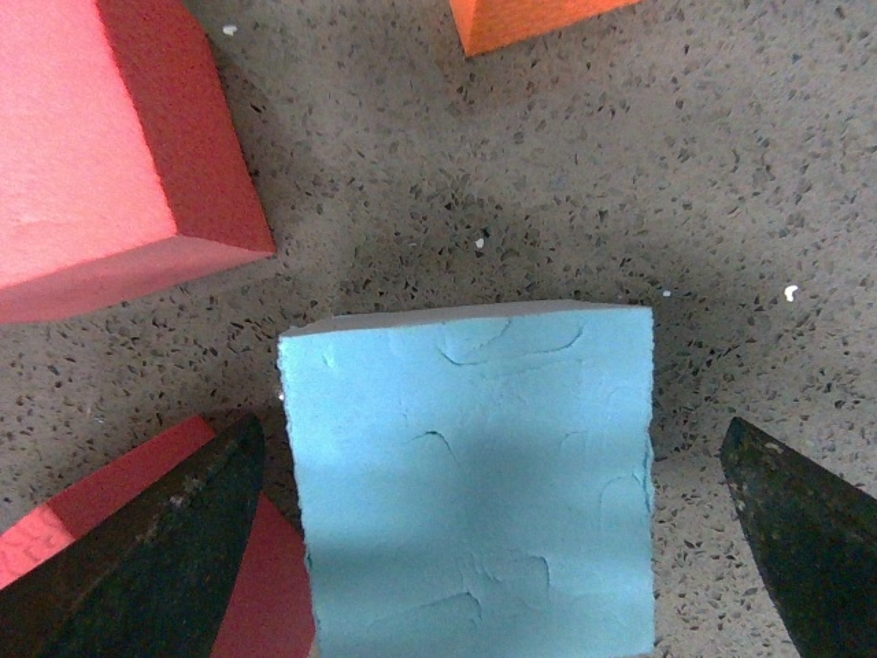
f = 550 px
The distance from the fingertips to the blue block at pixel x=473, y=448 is 0.7 in.
